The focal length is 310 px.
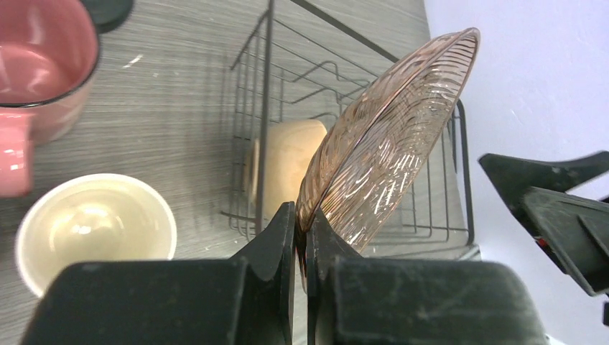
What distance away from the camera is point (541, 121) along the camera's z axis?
630mm

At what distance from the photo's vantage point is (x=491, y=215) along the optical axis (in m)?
0.72

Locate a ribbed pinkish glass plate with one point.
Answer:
[391, 136]

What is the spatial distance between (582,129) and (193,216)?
710mm

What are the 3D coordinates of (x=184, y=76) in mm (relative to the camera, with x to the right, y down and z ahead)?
(-131, -106, 338)

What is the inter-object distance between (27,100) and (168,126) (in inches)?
4.34

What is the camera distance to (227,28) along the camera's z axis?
1.251 ft

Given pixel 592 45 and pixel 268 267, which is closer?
pixel 268 267

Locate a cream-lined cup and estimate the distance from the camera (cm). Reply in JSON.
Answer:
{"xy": [97, 226], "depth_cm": 26.8}

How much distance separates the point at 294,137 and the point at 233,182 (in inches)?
4.60

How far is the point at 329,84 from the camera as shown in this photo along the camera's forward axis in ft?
1.61

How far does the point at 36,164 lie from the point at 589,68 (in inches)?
32.76

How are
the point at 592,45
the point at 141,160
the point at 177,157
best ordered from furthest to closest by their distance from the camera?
the point at 592,45 > the point at 177,157 > the point at 141,160

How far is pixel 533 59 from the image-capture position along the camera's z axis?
0.63 metres

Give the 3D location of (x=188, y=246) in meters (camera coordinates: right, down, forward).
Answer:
(-0.119, 0.075, 0.318)

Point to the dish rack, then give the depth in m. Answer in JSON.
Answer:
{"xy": [267, 108], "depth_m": 0.263}

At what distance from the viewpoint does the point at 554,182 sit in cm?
29.5

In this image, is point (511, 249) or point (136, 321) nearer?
point (136, 321)

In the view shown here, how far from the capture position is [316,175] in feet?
0.40

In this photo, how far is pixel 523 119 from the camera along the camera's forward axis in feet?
2.14
